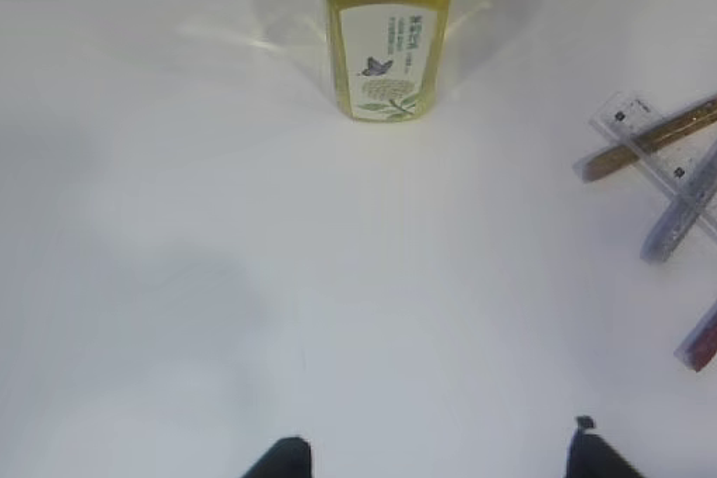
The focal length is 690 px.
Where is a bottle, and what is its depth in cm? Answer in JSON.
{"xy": [387, 31], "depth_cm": 32.4}
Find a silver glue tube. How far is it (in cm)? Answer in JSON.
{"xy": [686, 210], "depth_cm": 43.2}
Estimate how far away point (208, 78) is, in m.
0.425
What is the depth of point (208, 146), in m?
0.419
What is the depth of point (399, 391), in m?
0.406
